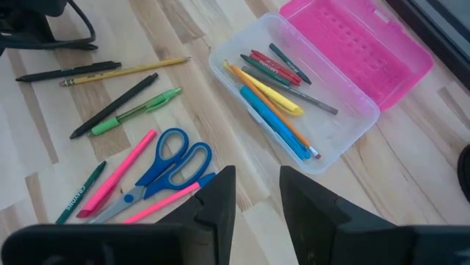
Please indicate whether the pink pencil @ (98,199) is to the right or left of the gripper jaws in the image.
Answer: left
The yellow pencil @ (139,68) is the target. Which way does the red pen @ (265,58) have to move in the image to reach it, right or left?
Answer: left
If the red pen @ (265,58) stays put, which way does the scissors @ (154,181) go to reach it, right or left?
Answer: right
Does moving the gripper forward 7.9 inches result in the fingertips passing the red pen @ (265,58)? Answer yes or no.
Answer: no
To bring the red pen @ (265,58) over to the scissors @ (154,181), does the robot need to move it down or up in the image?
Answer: down
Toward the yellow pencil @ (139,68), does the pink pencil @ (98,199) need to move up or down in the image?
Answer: up
